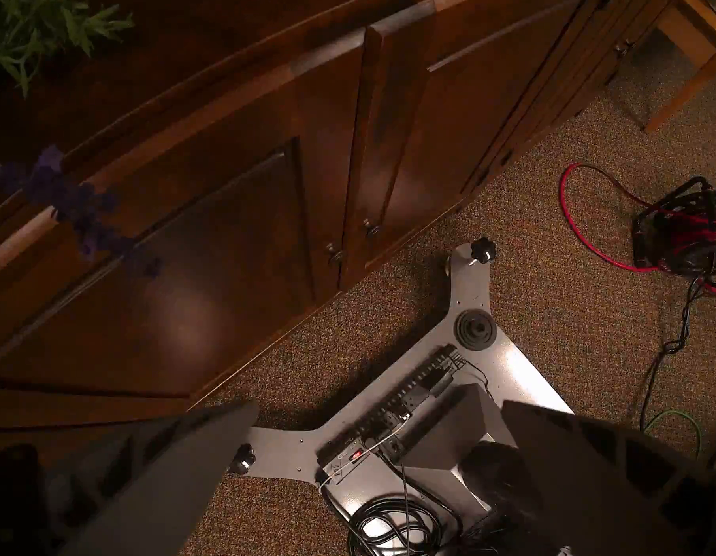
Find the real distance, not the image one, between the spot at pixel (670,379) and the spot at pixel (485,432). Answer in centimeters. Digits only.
71.5

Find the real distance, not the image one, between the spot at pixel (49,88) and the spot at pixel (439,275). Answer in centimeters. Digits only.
90.6

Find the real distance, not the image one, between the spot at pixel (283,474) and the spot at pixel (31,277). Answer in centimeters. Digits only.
68.8

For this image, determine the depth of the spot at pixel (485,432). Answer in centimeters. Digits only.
70.0

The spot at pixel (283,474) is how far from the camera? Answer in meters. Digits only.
0.755

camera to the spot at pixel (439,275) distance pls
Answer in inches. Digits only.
39.6

